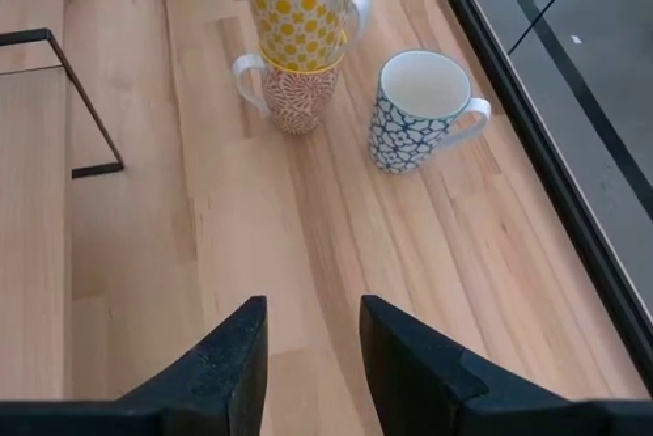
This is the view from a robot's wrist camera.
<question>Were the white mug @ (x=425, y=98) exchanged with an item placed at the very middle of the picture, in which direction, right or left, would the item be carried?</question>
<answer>right</answer>
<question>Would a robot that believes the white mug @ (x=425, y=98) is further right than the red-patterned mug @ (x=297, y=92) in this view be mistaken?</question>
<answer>no</answer>
